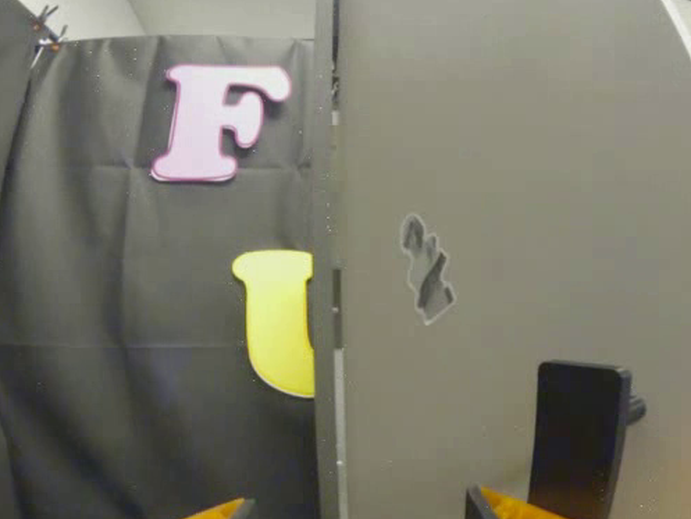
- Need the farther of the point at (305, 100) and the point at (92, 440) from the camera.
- The point at (305, 100).
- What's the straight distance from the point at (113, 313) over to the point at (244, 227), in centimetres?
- 32.7 cm.
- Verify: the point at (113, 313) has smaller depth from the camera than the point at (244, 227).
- Yes.
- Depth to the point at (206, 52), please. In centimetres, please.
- 95.8 cm.
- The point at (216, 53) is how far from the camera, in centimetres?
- 96.5 cm.
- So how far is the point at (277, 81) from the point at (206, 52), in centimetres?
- 20.8 cm.
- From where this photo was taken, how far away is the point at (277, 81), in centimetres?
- 98.4 cm.
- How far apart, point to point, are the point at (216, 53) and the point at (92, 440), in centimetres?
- 101.6 cm.
